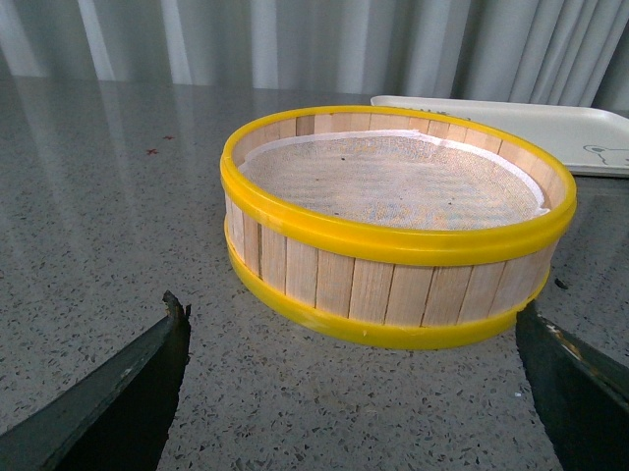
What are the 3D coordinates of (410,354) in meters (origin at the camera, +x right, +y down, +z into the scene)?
(0.048, 0.057, 0.197)

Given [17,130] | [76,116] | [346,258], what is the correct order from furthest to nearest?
[76,116] > [17,130] > [346,258]

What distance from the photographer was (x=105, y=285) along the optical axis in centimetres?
23.0

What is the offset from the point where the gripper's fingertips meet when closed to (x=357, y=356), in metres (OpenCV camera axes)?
(0.013, 0.036, 0.093)

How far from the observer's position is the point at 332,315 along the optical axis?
19.8cm

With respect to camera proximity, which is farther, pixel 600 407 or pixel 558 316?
pixel 558 316

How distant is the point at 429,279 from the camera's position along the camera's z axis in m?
0.18

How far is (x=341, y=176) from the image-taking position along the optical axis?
315 millimetres

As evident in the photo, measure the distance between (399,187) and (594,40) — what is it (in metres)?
0.60

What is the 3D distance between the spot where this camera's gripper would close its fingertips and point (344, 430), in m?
0.08

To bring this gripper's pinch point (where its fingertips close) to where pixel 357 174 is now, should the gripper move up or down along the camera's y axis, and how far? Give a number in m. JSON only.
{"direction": "up", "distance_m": 0.076}

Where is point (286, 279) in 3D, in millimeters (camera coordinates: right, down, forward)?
(-14, 20, 202)

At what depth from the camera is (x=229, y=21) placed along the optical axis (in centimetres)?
68.2

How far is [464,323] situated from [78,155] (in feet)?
1.32

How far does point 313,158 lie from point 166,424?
0.28m

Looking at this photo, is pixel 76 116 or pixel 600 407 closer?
pixel 600 407

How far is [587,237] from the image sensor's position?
1.005 feet

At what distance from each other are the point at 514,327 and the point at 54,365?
0.770 ft

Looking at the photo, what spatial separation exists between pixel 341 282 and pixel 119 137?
0.39 m

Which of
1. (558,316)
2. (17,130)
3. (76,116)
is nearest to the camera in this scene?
(558,316)

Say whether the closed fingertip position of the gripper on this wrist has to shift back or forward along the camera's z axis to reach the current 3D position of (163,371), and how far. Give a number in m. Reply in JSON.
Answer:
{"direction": "back", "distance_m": 0.017}

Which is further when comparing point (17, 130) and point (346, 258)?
point (17, 130)

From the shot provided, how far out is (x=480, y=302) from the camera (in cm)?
19.0

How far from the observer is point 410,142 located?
1.164ft

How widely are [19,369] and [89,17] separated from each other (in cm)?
68.0

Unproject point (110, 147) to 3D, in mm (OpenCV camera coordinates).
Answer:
(-223, -103, 427)

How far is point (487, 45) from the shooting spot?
668mm
